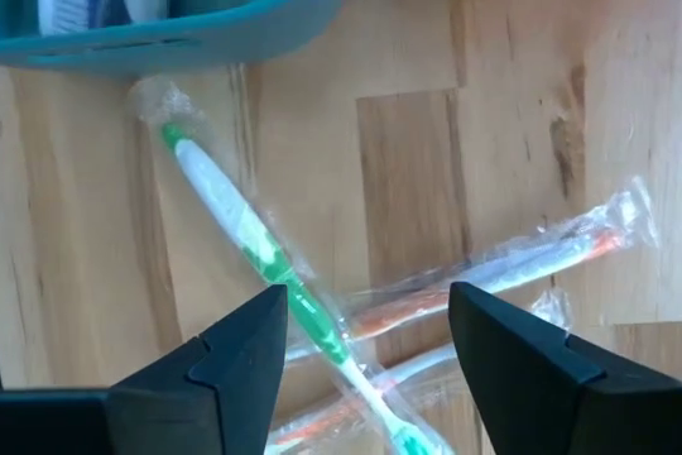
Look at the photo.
lateral and vertical TCP move to the toothbrush seen at (240,221) - Left by 4.9 cm / up by 0.0 cm
shift to point the gripper at the teal bin seen at (217,32) - Left by 3.8 cm / up by 6.5 cm
